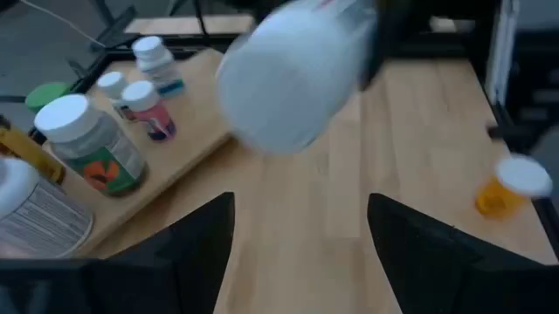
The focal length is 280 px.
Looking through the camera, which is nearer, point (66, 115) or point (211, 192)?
point (66, 115)

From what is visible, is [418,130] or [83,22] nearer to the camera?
[418,130]

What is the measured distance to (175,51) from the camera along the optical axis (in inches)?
23.15

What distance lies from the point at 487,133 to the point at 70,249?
0.548 m

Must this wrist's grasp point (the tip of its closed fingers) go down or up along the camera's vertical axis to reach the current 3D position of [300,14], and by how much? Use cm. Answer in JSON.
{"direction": "up", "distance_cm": 7.0}

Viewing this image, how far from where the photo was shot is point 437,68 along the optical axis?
0.503m

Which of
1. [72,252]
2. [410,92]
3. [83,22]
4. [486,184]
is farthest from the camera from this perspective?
[83,22]

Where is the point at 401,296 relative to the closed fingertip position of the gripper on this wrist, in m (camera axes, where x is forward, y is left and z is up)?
(-0.024, -0.026, -0.023)

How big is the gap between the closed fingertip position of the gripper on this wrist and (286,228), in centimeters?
24.3

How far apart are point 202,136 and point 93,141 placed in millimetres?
141

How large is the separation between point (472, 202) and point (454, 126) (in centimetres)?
13.0

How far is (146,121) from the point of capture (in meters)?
0.346

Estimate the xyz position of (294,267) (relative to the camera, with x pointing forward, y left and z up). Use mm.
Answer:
(315, -15, -121)

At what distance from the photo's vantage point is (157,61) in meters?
0.399

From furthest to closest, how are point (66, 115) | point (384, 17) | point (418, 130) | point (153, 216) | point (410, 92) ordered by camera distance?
point (410, 92)
point (418, 130)
point (153, 216)
point (66, 115)
point (384, 17)

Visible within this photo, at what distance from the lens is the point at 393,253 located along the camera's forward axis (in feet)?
0.293

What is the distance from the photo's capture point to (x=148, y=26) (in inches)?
27.01

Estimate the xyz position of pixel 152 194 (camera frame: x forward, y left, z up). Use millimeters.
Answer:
(340, 156, -42)

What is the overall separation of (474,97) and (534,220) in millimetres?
214

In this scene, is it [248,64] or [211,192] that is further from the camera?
[211,192]

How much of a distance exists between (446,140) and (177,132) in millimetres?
384

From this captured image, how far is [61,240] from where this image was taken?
0.929 ft

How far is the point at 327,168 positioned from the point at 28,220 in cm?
32.5

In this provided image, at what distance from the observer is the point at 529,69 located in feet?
1.617

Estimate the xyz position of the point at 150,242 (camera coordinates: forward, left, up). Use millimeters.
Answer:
(66, 31, -20)

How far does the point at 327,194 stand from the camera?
0.367 m

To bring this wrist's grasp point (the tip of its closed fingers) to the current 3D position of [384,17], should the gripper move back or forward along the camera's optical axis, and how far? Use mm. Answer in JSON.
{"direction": "forward", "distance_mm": 26}
